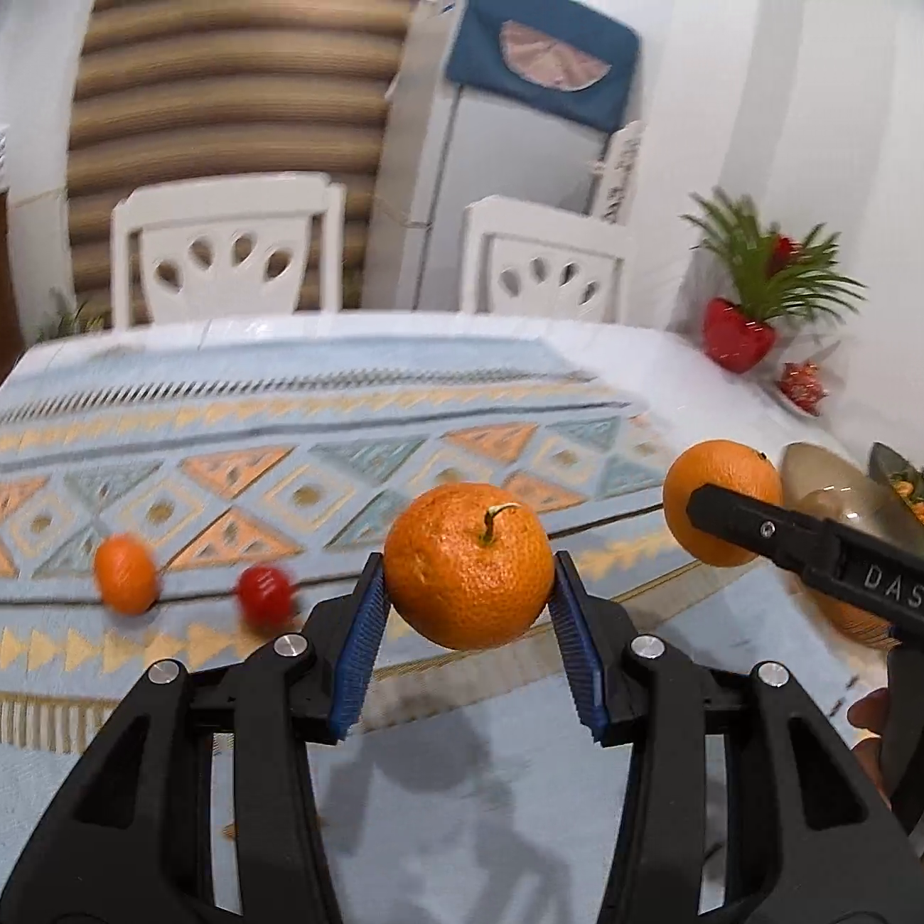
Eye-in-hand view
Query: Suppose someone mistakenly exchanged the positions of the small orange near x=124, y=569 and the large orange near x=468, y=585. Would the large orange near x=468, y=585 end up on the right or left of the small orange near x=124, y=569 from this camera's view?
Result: left
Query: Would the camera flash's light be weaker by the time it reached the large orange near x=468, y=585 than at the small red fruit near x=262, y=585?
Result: no
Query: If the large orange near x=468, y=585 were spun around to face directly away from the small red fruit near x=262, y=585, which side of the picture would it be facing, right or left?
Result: right
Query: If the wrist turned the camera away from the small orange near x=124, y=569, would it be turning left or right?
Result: right
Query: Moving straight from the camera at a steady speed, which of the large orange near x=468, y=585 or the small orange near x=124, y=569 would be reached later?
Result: the small orange
